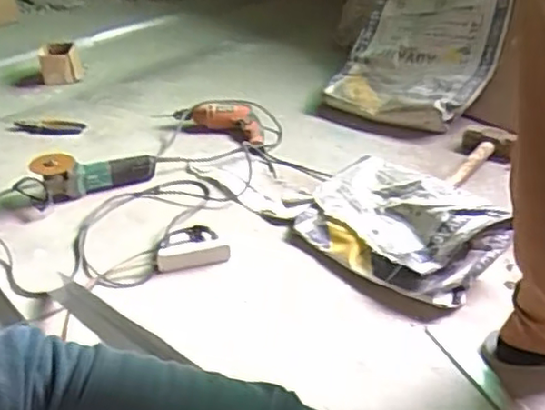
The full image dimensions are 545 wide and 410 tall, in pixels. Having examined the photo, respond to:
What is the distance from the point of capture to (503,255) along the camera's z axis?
1201 mm

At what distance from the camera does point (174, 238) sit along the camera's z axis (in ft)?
4.513

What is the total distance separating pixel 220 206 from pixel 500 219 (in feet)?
2.018

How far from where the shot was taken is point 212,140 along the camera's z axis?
174.1cm

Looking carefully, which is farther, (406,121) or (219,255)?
(406,121)

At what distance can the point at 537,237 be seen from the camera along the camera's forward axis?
34.60 inches

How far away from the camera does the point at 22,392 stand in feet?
1.005

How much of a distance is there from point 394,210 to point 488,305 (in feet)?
0.904

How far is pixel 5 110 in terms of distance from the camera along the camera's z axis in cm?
202.0

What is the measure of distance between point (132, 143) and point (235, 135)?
0.327 meters

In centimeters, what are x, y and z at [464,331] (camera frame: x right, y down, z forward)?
(33.0, 21.7, 111.1)

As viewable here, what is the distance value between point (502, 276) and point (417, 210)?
201mm

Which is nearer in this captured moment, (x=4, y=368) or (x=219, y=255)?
(x=4, y=368)

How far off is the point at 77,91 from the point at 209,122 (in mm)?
573

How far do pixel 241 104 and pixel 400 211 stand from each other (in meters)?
0.655

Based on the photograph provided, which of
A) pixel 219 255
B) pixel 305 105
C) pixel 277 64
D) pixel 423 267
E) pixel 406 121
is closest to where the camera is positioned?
pixel 423 267

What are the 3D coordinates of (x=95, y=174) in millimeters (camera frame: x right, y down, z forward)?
(-419, -73, 1536)

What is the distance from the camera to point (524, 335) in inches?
39.41

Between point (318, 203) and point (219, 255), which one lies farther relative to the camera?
point (318, 203)

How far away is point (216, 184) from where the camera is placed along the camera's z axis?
1.563 metres

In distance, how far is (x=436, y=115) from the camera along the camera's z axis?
1.680 meters

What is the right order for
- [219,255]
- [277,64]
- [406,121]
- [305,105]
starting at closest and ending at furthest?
[219,255] → [406,121] → [305,105] → [277,64]

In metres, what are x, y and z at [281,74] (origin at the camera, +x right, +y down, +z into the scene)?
(0.030, -0.458, 2.266)
